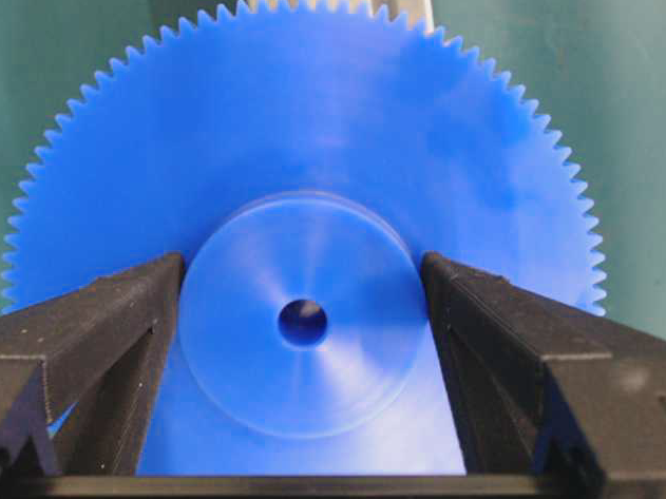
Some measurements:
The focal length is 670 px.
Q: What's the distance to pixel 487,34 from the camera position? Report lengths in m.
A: 0.252 m
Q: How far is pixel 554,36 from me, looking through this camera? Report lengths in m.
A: 0.250 m
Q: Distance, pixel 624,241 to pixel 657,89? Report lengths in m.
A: 0.057 m
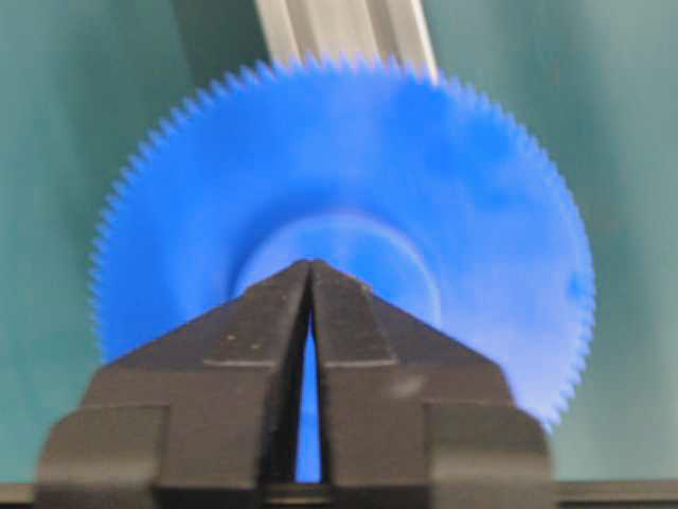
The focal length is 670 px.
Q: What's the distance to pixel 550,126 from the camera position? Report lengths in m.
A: 0.276 m
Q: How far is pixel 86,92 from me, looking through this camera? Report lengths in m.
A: 0.316 m
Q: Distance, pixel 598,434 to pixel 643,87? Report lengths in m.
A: 0.144 m
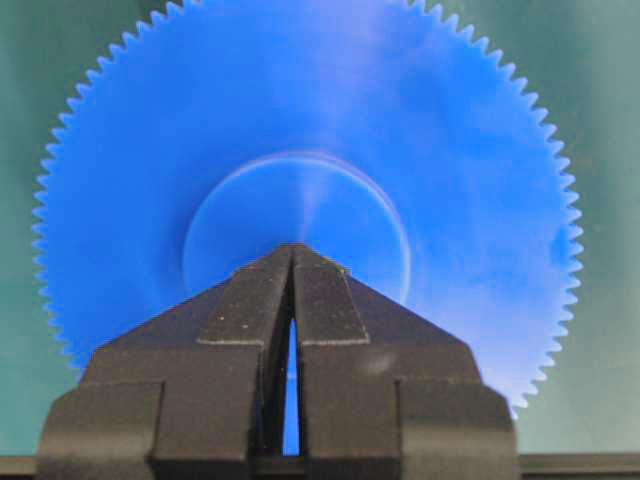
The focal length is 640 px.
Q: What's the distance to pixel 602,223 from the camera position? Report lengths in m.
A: 0.250 m
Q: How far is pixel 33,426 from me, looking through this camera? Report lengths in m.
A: 0.314 m
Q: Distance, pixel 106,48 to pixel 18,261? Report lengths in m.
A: 0.108 m
